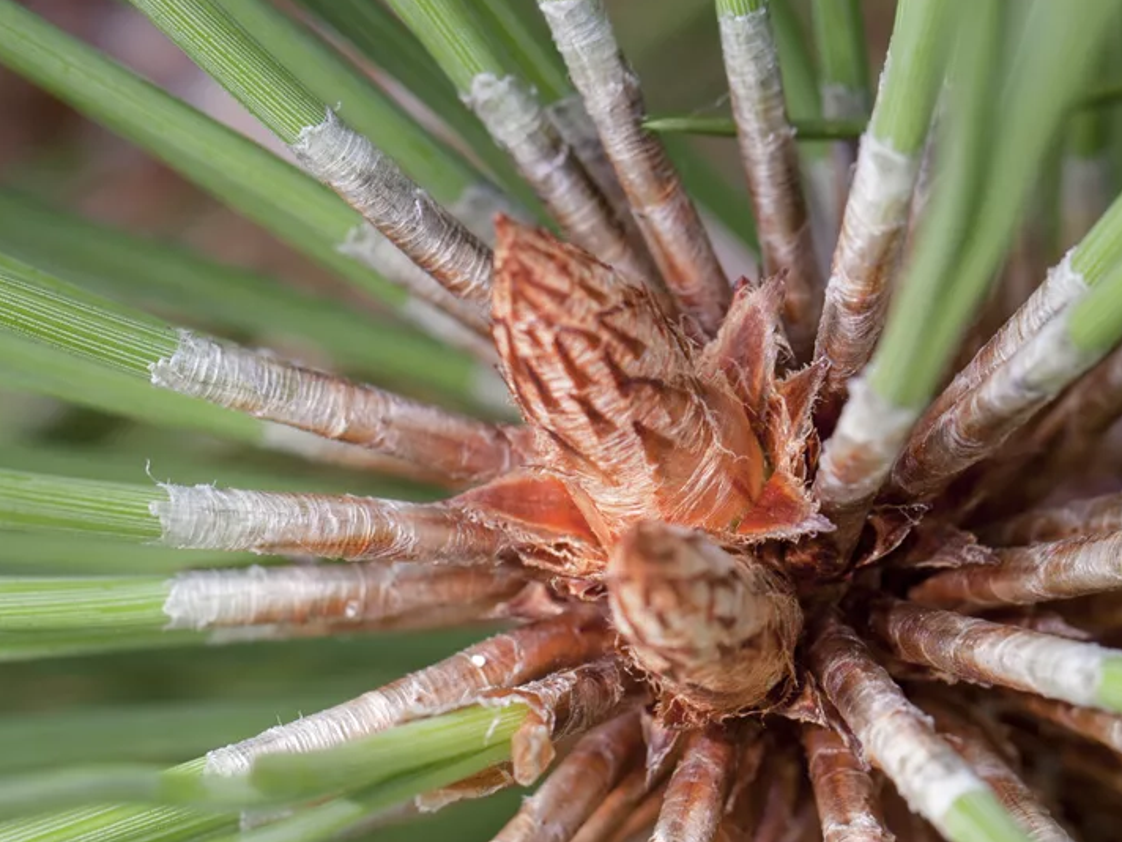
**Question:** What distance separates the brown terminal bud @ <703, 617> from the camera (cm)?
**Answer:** 9.6 cm

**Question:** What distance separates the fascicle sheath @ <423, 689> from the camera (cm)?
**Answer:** 10.4 cm

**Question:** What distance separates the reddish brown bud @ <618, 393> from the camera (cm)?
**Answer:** 9.8 cm

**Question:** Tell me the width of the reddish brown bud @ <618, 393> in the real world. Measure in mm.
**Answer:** 6 mm

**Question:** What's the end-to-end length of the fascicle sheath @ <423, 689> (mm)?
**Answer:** 15 mm

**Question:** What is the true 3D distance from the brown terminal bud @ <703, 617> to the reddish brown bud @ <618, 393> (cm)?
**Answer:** 0.8 cm

